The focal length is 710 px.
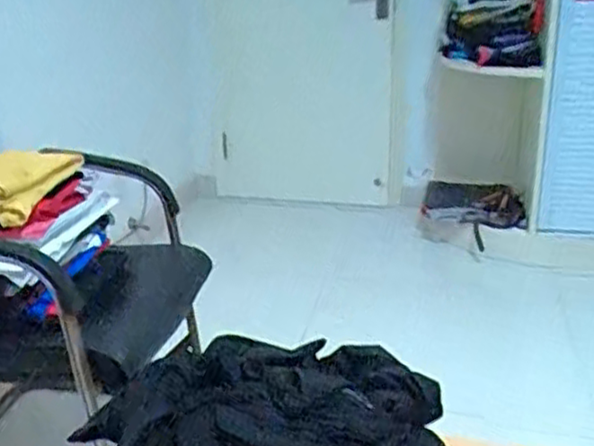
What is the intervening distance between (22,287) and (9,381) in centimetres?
18.9

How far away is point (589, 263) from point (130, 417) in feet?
6.737

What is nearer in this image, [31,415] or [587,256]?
[31,415]

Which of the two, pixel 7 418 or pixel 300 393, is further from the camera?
pixel 7 418

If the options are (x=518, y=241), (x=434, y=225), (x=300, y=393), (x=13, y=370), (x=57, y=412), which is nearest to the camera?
(x=300, y=393)

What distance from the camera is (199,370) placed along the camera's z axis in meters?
0.847

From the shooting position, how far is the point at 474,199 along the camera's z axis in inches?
104.96

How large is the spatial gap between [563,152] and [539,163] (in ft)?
0.446

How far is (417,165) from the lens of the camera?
282.7 cm

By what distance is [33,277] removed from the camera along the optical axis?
1.227m

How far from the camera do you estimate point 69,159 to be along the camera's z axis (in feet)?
4.815

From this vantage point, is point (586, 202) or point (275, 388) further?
point (586, 202)

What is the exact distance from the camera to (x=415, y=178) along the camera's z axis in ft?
9.274

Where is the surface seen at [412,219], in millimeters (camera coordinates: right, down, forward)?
(478, -13, 2958)

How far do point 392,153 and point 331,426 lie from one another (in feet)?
7.262

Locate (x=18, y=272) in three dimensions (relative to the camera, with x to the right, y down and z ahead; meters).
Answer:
(-0.498, 0.089, 1.243)

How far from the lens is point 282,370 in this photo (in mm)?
794

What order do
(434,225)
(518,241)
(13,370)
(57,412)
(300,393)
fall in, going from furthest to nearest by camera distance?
(434,225) → (518,241) → (57,412) → (13,370) → (300,393)

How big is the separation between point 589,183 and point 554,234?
0.242m

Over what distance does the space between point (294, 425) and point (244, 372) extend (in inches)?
3.96

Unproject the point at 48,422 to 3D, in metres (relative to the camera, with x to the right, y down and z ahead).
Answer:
(-0.614, 0.493, 1.724)

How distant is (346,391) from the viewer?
2.476ft

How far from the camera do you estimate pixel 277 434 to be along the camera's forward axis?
743 mm
